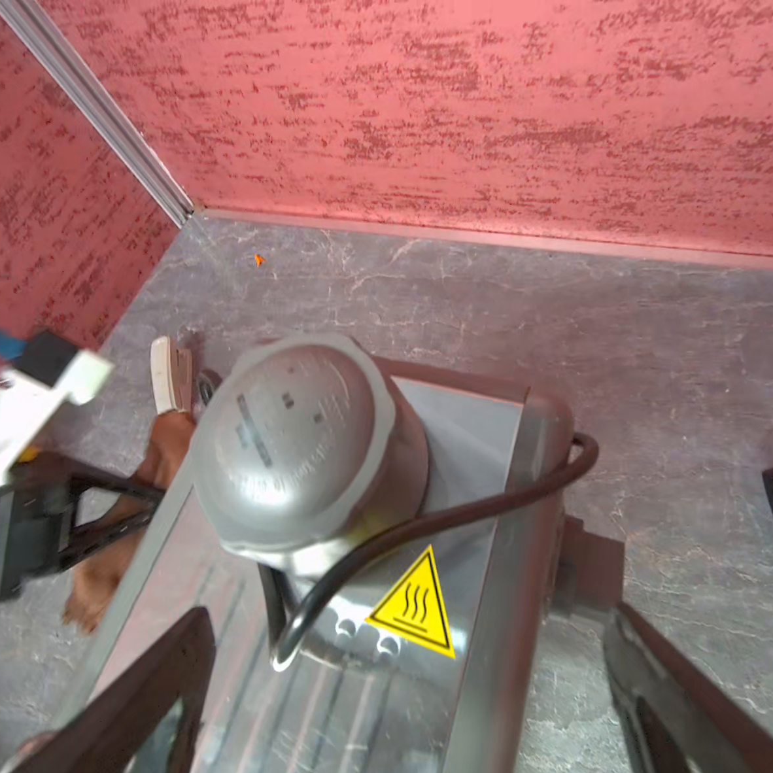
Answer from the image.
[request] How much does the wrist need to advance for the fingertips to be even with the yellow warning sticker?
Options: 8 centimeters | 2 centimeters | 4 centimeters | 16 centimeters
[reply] 4 centimeters
